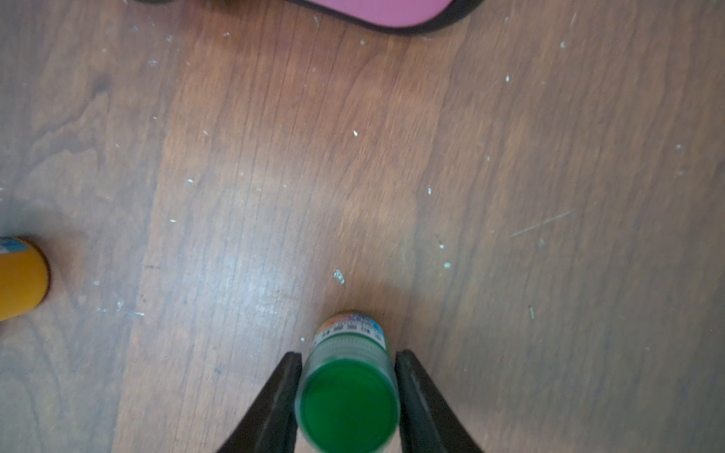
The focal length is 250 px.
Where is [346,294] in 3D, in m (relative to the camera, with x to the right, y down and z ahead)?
(-0.003, 0.029, 0.111)

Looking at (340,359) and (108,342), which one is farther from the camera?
(108,342)

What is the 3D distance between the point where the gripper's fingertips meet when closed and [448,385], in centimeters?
4.8

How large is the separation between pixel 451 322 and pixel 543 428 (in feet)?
0.201

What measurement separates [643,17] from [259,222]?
6.82 inches

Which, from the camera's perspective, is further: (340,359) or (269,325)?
(269,325)

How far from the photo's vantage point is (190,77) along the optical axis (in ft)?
0.353

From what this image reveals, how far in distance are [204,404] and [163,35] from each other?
0.500 feet

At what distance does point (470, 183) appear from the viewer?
4.19 inches

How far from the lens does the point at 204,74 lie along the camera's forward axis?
107 millimetres

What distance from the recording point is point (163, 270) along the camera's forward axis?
0.373 feet

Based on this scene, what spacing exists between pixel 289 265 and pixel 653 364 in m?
0.163

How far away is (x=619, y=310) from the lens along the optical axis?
109 mm

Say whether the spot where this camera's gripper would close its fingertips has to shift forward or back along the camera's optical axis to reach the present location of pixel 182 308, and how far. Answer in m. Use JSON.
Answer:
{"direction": "forward", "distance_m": 0.019}

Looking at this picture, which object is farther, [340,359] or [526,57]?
[526,57]

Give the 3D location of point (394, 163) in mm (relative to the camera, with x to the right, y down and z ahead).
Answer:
(17, -23, 107)

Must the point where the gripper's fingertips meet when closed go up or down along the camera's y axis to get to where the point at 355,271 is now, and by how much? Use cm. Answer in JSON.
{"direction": "up", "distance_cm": 3.1}

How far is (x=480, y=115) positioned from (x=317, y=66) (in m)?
0.070

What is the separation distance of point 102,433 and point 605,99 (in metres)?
0.262

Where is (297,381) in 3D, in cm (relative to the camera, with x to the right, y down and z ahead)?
(-1.9, 5.1, 8.8)

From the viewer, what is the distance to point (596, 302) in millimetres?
109

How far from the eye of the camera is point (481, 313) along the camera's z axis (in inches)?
4.33

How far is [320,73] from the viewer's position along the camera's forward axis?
0.345 feet

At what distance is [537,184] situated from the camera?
0.348ft

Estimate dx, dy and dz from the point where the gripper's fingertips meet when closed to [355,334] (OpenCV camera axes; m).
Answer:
(0.000, -0.013, -0.004)
